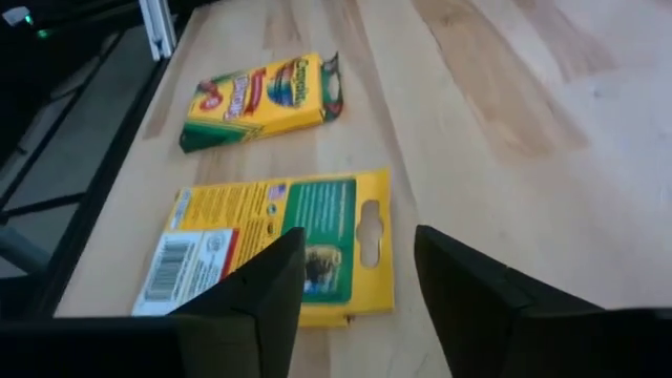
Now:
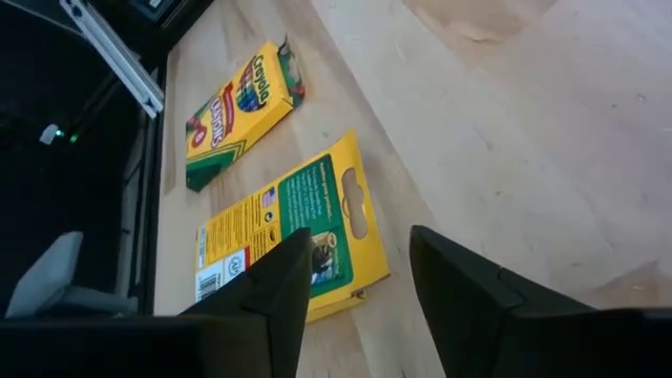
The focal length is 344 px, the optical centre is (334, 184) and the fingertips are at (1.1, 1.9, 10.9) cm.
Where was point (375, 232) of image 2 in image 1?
[388, 269]
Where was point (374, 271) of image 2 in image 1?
[375, 302]
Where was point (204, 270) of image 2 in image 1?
[175, 233]
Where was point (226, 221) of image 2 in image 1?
[219, 195]
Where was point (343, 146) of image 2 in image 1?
[373, 179]
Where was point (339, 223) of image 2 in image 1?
[349, 244]
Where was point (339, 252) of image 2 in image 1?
[341, 271]
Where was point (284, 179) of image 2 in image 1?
[298, 181]
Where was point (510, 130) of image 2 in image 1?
[520, 230]
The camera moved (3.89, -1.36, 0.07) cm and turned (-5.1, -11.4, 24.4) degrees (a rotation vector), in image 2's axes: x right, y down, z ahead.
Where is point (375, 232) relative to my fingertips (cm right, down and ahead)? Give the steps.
In image 1: (388, 269)
Lens distortion: small
Without the rotation = (388, 269) rotated by (5.1, 11.4, -24.4) degrees = (484, 196)
Disparity in x = 484 - 375 = 109 px
Pixels from centre = 484 - 334 = 150 px
Depth = (focal length · move right - pixels from centre · move ahead) / disparity = (344 · 3.89 - 150 · 0.07) / 109 = (1338.16 - 10.5) / 109 = 1327.66 / 109 = 12.2 cm
Right of the camera = (x - centre x) · depth / focal length = (375 - 334) · 12.2 / 344 = 1.5 cm
Down from the camera = (y - centre y) · depth / focal length = (232 - 184) · 12.2 / 344 = 1.7 cm
Offset = (right, down, depth) - fingertips = (1.5, 1.7, 12.2) - (1.1, 1.9, 10.9) = (0.4, -0.2, 1.3) cm
Would the fingertips close on that exact spot? maybe
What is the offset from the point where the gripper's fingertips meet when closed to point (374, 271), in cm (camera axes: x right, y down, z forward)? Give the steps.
In image 1: (375, 302)
Lens distortion: small
Without the rotation = (375, 302) rotated by (5.1, 11.4, -24.4) degrees = (484, 232)
Disparity in x = 484 - 374 = 110 px
Pixels from centre = 484 - 334 = 150 px
Depth = (focal length · move right - pixels from centre · move ahead) / disparity = (344 · 3.89 - 150 · 0.07) / 110 = (1338.16 - 10.5) / 110 = 1327.66 / 110 = 12.1 cm
Right of the camera = (x - centre x) · depth / focal length = (374 - 334) · 12.1 / 344 = 1.4 cm
Down from the camera = (y - centre y) · depth / focal length = (271 - 184) · 12.1 / 344 = 3.1 cm
Offset = (right, down, depth) - fingertips = (1.4, 3.1, 12.1) - (1.1, 1.9, 10.9) = (0.3, 1.2, 1.2) cm
Would the fingertips close on that exact spot? maybe
